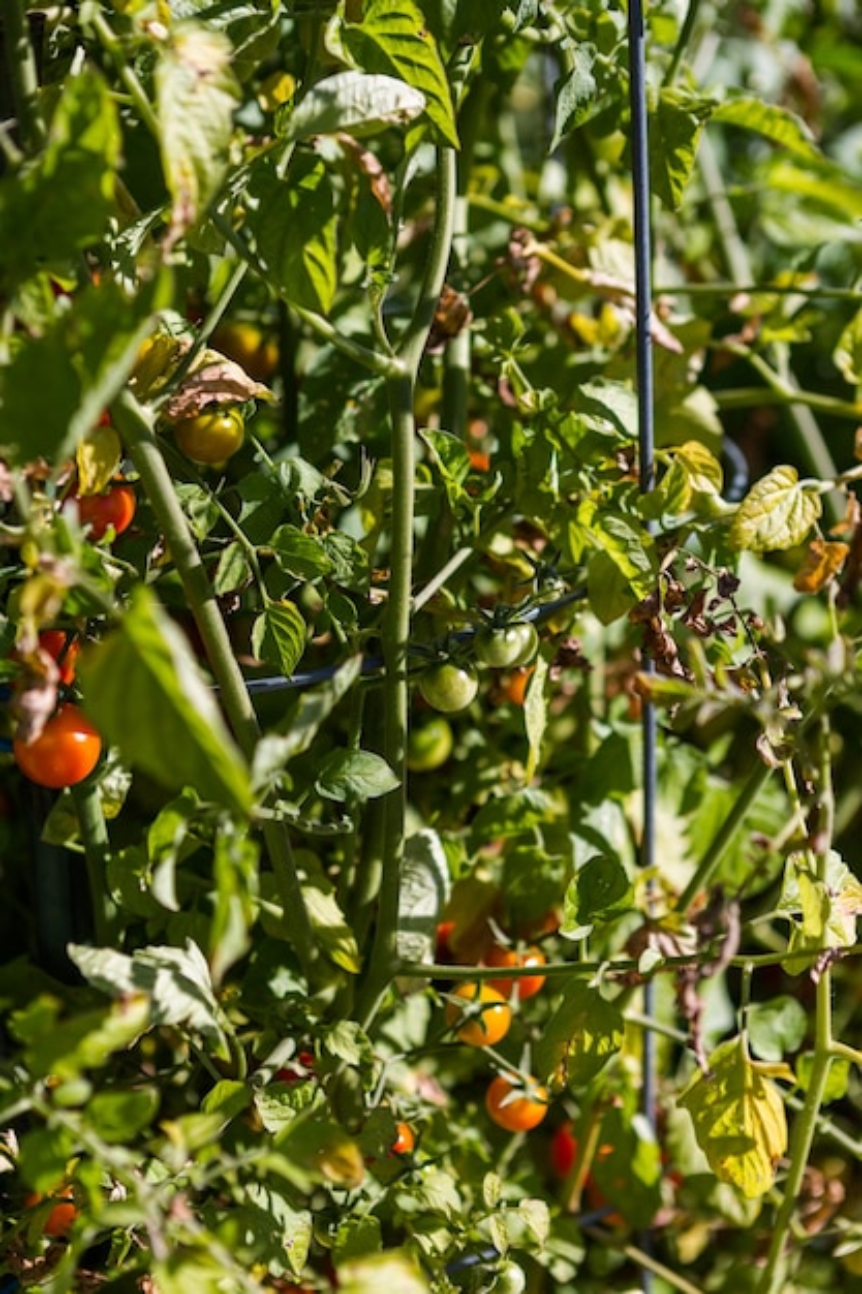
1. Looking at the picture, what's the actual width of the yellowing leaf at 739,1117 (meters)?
about 0.032 m
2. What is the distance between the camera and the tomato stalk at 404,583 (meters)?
about 0.805 m
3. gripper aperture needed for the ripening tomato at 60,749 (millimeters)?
about 28 mm
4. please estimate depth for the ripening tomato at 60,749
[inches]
about 31.0 in
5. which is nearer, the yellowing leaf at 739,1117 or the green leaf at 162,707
the green leaf
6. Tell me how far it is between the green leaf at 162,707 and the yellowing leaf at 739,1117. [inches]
about 12.7 in
